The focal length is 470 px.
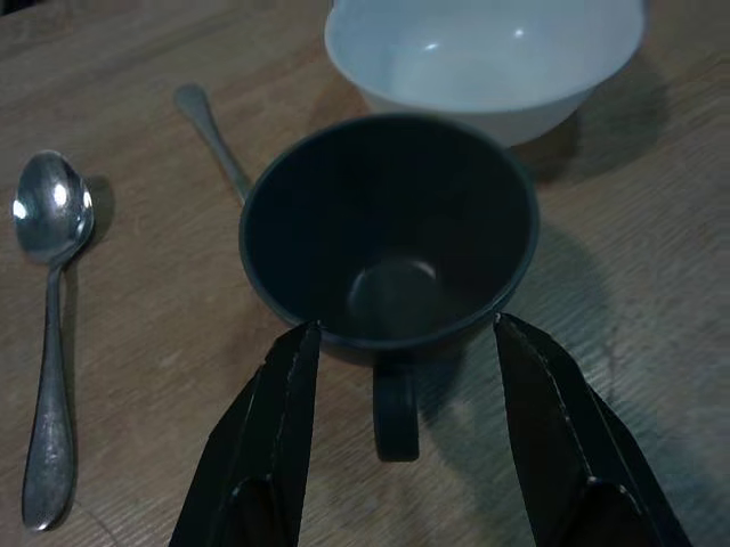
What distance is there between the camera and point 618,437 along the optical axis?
0.070m

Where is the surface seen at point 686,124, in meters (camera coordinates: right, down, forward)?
(0.158, -0.074, 0.235)

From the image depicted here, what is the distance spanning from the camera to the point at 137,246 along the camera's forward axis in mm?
234

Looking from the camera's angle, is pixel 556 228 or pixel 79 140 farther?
pixel 79 140

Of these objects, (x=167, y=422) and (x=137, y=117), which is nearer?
(x=167, y=422)

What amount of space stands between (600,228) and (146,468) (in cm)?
21.0

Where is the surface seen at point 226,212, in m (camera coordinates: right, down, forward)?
(-0.074, -0.030, 0.239)

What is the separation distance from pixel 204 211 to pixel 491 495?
0.185 m

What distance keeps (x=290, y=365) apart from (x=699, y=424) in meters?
0.151

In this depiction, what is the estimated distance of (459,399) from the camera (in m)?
0.175

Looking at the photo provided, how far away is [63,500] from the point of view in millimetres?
170

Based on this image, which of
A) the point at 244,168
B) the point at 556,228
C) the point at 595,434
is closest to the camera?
the point at 595,434

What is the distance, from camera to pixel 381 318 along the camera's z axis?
0.195m

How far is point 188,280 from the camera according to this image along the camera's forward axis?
0.219 meters

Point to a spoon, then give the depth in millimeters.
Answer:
(48, 332), 207 millimeters

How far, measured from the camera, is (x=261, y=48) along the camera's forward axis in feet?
1.047

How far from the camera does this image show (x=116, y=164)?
270 millimetres

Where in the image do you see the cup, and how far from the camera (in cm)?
[388,234], 20.3 cm

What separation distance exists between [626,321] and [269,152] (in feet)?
0.636
